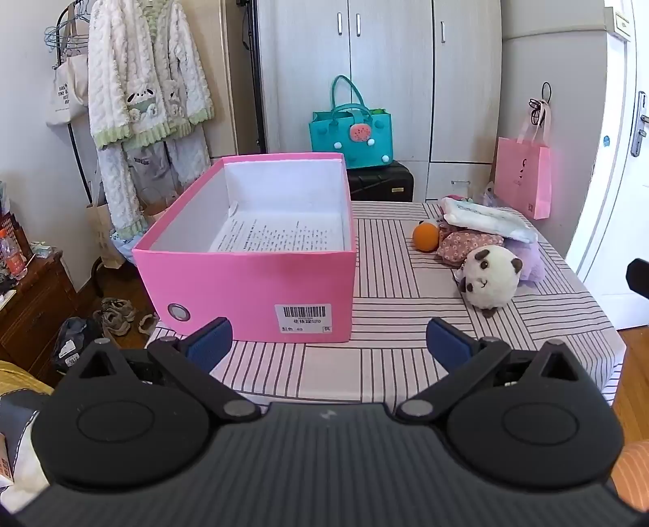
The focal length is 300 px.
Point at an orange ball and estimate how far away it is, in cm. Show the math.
Pixel: (426, 233)
Edge pixels: (424, 251), (426, 222)
Size in pixels = √((426 − 424)² + (251 − 222)²) = 29 px
Physical size ≈ 4.1 cm
Distance = focal length × physical size / size in pixels = 300 × 4.1 / 29 = 42.4 cm
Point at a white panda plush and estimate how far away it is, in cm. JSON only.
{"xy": [492, 269], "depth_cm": 28.2}
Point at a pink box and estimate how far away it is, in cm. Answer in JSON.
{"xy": [255, 269], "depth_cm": 23.9}
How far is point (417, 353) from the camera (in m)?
0.274
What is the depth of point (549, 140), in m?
0.810
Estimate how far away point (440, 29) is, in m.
0.927
